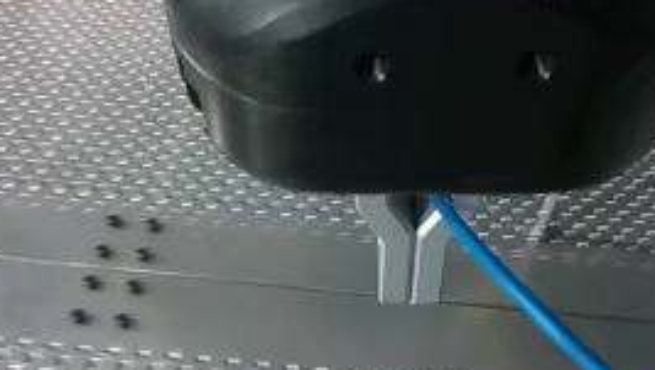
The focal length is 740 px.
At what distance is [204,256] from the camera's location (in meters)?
0.56

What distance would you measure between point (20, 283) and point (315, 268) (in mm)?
211

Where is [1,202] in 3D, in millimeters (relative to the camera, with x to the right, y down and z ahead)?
(-254, 14, 593)

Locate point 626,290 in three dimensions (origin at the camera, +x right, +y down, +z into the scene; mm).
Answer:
(229, 80, 560)

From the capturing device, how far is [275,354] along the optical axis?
0.51 meters

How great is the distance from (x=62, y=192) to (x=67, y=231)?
0.04m

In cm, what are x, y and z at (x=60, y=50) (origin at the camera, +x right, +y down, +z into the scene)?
(-25.3, -12.7, 73.5)

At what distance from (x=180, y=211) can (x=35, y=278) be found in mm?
117

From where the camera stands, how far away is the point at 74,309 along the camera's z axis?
1.707 feet

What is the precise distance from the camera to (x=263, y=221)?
23.32 inches

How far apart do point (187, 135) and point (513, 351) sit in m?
0.33

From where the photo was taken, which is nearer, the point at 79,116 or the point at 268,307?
the point at 268,307

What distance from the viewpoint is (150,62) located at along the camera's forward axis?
730 millimetres

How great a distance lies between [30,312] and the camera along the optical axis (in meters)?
0.52

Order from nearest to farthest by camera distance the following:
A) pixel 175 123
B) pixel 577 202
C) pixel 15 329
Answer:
pixel 15 329
pixel 577 202
pixel 175 123

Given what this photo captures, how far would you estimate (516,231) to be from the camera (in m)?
0.60

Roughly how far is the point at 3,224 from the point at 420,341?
32.8 cm

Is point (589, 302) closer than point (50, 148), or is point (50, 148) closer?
point (589, 302)

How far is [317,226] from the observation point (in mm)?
592

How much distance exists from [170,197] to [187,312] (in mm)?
116

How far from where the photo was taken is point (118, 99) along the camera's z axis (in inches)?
27.13

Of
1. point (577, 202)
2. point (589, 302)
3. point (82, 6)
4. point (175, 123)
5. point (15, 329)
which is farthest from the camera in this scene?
point (82, 6)
